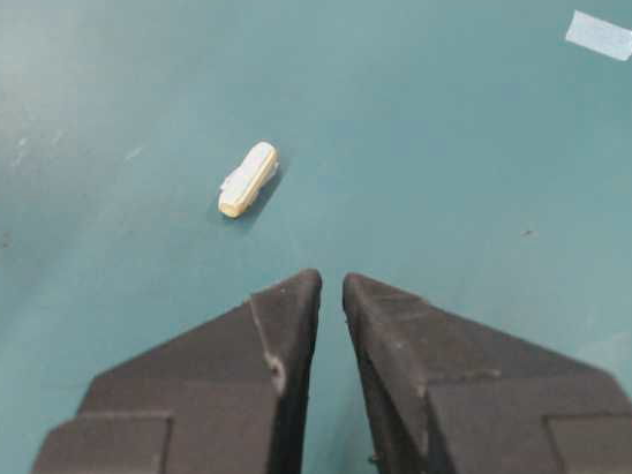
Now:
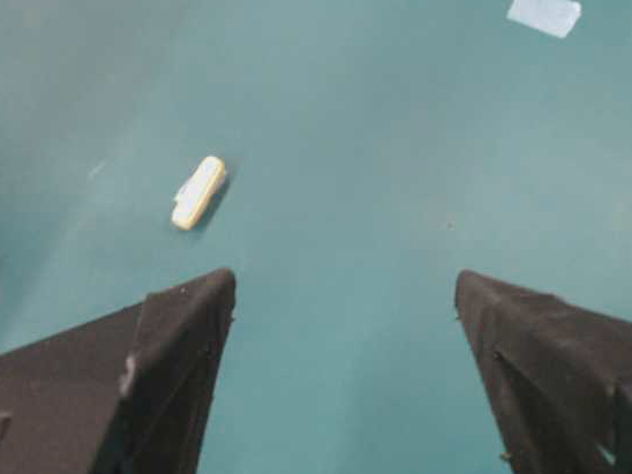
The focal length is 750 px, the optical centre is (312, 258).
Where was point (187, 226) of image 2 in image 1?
[234, 215]
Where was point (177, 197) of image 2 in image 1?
[223, 185]
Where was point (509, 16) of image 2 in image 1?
[566, 39]
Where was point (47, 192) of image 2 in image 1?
[80, 173]
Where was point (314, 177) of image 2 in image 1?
[374, 174]
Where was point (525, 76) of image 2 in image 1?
[589, 93]
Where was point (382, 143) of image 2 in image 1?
[445, 146]
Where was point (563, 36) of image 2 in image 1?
[623, 60]
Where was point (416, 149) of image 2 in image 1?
[483, 153]
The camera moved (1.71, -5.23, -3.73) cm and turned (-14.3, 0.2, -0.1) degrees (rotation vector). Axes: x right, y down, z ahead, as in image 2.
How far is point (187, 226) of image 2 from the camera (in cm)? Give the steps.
Same point in image 1: (234, 215)
Lens distortion: small
Without the rotation = (234, 215) rotated by (14.3, -0.2, 0.1) degrees = (228, 20)
Shift in y = 20 - 226 = -206 px
Pixels from centre = 20 - 258 = -238 px
Depth = (focal length × move down - pixels from centre × move ahead) / shift = (750 × (-5.23) - (-238) × (-3.73)) / (-206) = (-3922.5 - 887.74) / (-206) = -4810.24 / (-206) = 23.4 cm
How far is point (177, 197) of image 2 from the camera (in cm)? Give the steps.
Same point in image 1: (223, 185)
Lens distortion: small
Without the rotation = (223, 185) rotated by (14.3, -0.2, 0.1) degrees = (215, -13)
Shift in y = -13 - 197 = -210 px
Pixels from centre = -13 - 258 = -271 px
Depth = (focal length × move down - pixels from centre × move ahead) / shift = (750 × (-5.23) - (-271) × (-3.73)) / (-210) = (-3922.5 - 1010.83) / (-210) = -4933.33 / (-210) = 23.5 cm
